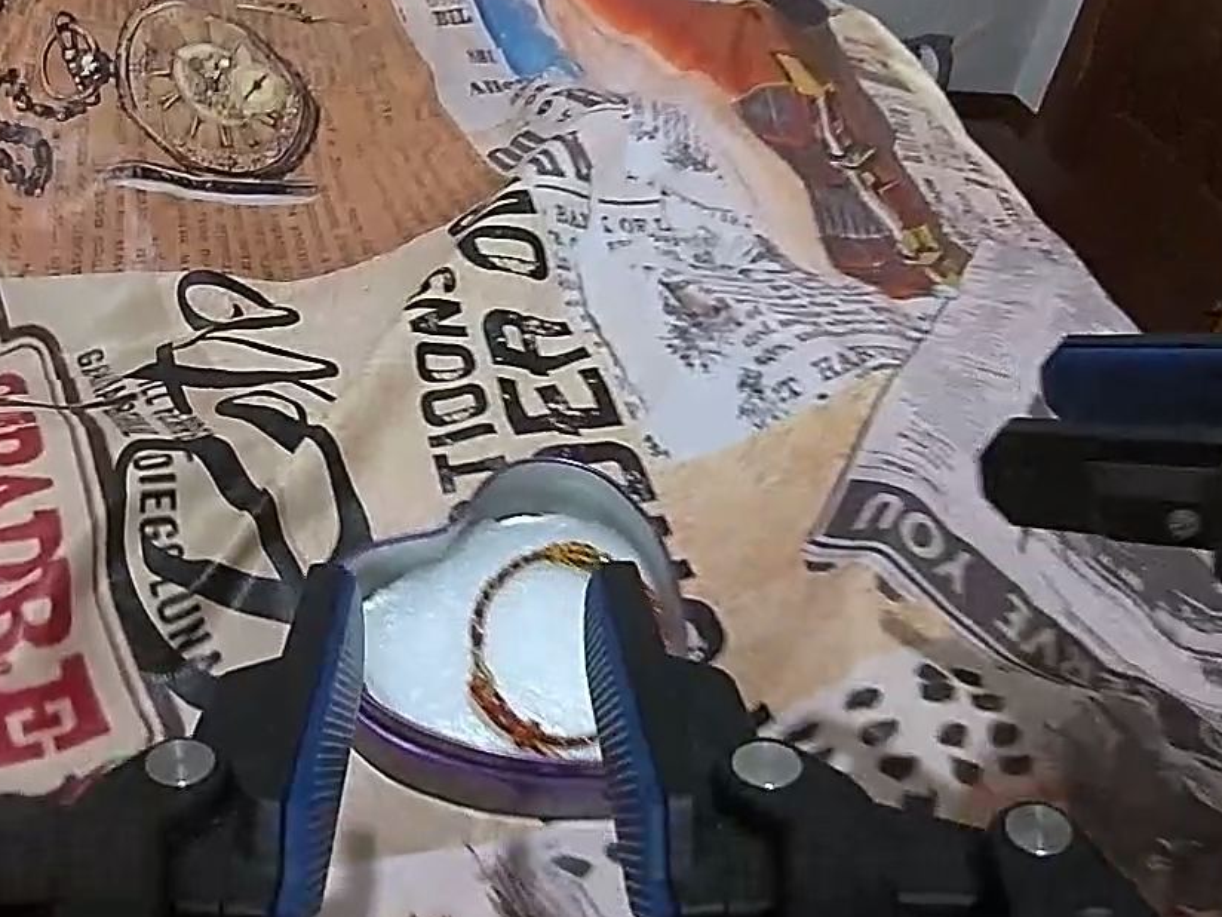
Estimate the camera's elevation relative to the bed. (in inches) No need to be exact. The camera is 9 inches above the bed.
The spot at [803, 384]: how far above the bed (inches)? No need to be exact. Measured up from the bed, the spot at [803, 384] is at 1 inch.
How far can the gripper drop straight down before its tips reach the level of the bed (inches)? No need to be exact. To bring its tips level with the bed, the hand must descend 4 inches.
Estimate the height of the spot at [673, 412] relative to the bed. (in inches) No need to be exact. Relative to the bed, the height of the spot at [673, 412] is 0 inches.
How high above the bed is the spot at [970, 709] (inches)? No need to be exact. The spot at [970, 709] is 2 inches above the bed.
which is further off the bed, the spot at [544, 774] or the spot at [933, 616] Of the spot at [544, 774] and the spot at [933, 616], the spot at [933, 616] is higher.
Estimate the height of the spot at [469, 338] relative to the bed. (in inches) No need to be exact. The spot at [469, 338] is 0 inches above the bed.
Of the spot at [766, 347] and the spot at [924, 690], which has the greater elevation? Of the spot at [766, 347] and the spot at [924, 690], the spot at [924, 690] is higher.
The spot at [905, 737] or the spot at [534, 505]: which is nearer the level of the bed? Of the spot at [905, 737] and the spot at [534, 505], the spot at [534, 505] is lower.
